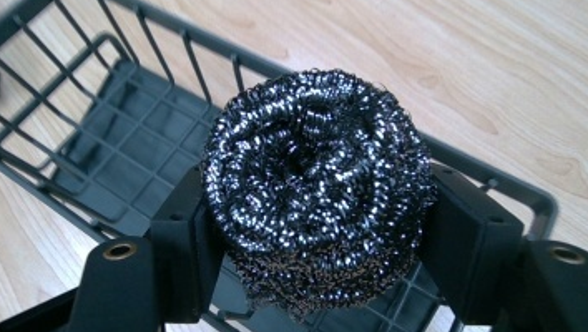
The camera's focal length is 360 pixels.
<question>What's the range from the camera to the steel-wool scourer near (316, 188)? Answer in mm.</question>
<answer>73 mm</answer>
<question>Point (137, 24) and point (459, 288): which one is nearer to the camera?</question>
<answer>Point (459, 288)</answer>
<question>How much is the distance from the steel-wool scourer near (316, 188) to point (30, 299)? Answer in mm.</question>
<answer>219 mm</answer>
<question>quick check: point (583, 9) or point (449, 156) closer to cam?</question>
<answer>Point (449, 156)</answer>
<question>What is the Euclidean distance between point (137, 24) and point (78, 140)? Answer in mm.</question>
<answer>123 mm</answer>
